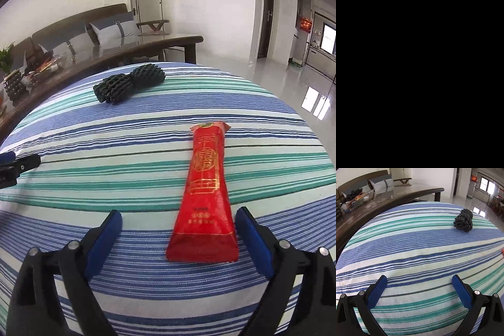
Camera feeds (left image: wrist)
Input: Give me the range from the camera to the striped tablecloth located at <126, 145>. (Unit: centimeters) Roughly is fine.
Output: Roughly 17 cm
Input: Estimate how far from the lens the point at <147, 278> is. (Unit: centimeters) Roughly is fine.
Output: Roughly 9 cm
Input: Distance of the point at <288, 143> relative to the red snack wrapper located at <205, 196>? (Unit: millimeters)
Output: Roughly 146 mm
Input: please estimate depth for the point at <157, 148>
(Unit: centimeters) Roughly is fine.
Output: Roughly 16 cm
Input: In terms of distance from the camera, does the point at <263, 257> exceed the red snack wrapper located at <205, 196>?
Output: Nope
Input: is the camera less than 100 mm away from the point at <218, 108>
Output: Nope
